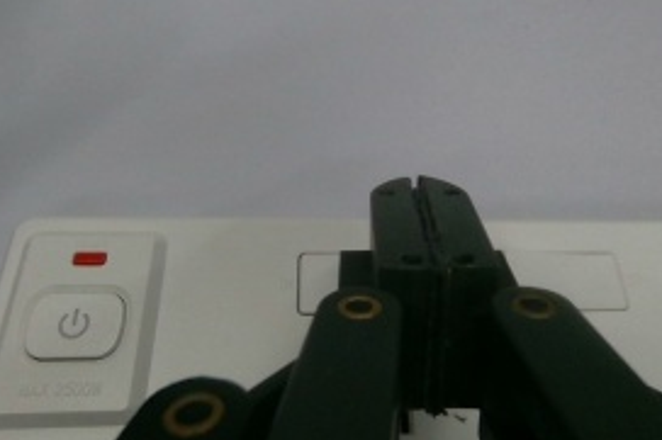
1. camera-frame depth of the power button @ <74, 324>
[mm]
About 103 millimeters
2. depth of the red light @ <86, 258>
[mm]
About 110 millimeters
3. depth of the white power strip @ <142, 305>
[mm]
About 107 millimeters
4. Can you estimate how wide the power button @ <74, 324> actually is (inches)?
About 0.7 inches
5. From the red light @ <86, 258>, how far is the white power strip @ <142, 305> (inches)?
About 0.6 inches
